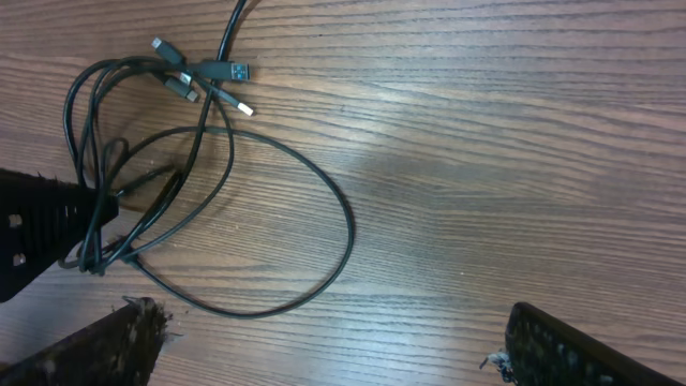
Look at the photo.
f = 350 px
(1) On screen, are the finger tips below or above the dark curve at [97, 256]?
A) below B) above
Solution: A
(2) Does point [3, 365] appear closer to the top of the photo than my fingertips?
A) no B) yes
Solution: A
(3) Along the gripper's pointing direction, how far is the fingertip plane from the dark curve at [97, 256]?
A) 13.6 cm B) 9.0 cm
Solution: A
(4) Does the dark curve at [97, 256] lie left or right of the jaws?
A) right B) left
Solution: B
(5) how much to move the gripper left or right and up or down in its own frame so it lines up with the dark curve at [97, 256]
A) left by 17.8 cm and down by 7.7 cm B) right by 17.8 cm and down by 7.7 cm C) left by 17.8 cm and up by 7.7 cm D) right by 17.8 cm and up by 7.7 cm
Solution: A
